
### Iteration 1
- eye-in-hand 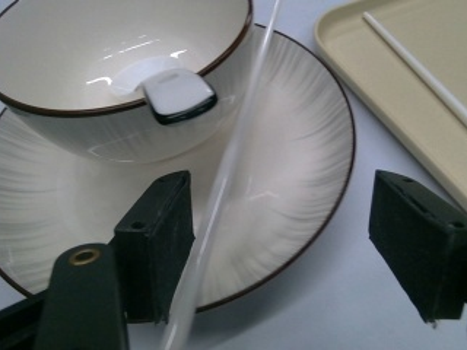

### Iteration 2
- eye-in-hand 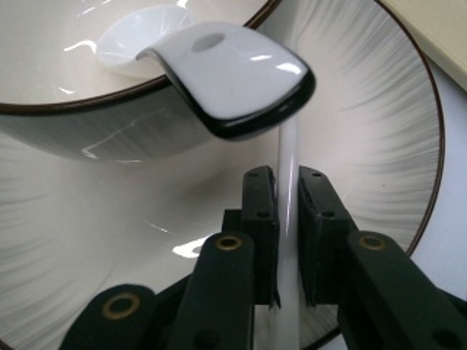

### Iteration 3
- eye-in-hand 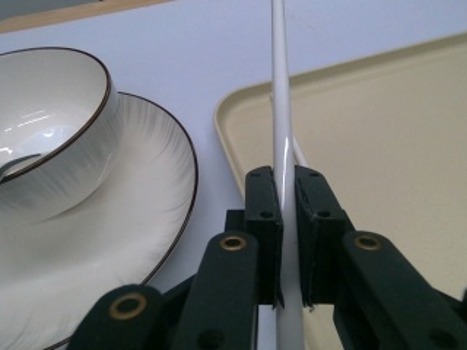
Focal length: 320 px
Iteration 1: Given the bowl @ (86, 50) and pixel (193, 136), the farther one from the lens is the bowl @ (86, 50).
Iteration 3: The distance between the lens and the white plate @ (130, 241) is 19.0 centimeters.
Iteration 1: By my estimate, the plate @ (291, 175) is 16.1 centimeters from the camera.
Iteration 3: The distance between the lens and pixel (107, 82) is 17.7 centimeters.
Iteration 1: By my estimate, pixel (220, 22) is 16.4 centimeters from the camera.
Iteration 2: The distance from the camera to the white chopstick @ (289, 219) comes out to 8.8 centimeters.
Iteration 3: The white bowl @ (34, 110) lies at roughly 21.7 centimeters from the camera.
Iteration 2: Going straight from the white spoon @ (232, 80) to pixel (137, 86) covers 2.8 centimeters.
